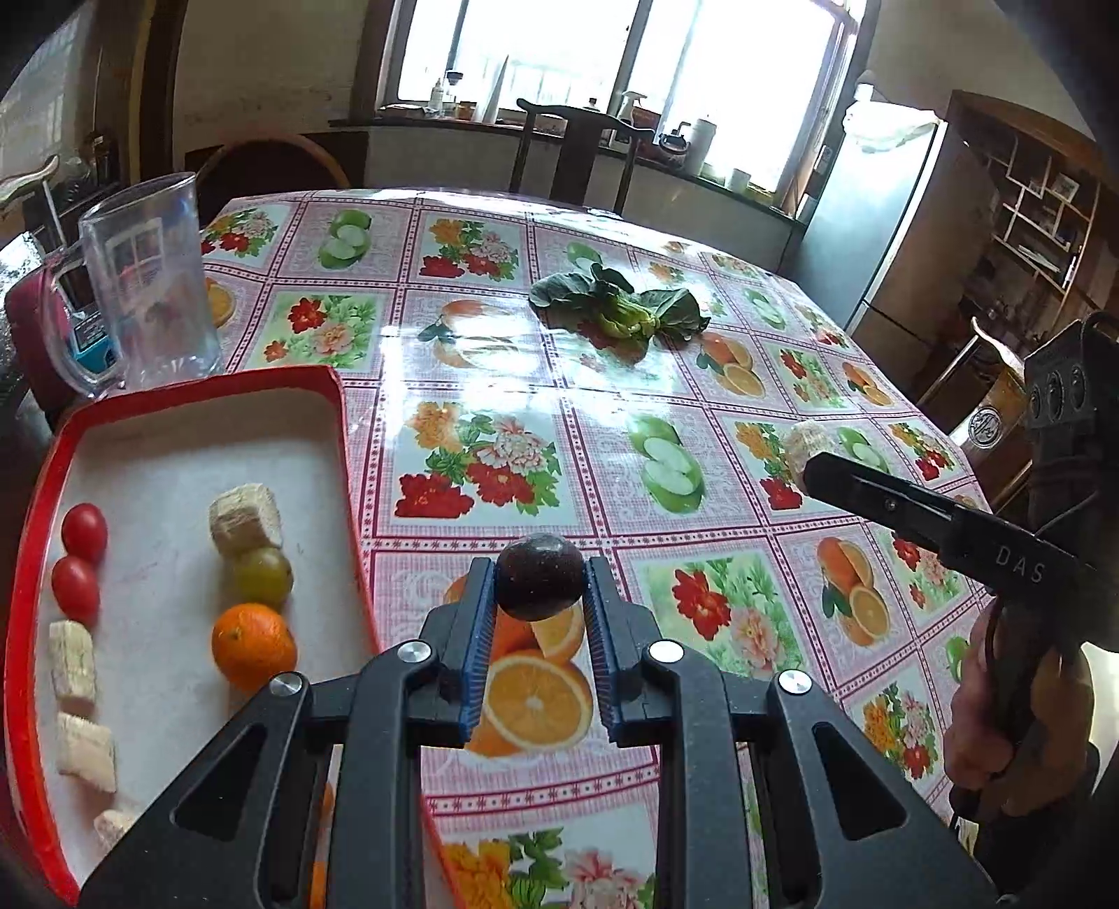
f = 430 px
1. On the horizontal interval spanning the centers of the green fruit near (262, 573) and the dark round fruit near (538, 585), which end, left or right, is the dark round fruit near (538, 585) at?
right
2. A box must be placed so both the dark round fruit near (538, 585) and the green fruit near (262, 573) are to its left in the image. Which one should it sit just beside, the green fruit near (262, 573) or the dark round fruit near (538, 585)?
the dark round fruit
